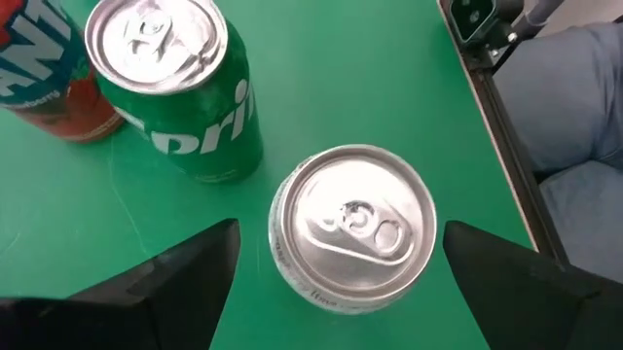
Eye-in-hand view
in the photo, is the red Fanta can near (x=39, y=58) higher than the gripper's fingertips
Yes.
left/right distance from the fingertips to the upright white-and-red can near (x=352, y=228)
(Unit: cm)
From here, 0.3 cm to the right.
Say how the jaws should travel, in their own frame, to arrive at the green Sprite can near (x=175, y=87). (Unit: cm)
I'd say 6.2 cm to the left, 4.7 cm up and 2.5 cm forward.
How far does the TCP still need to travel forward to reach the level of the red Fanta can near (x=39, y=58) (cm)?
7.2 cm ahead.
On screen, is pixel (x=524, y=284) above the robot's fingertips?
No.
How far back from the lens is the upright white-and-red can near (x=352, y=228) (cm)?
Roughly 10.6 cm from the viewpoint.
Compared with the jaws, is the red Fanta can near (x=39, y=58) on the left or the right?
Left for the red Fanta can near (x=39, y=58).
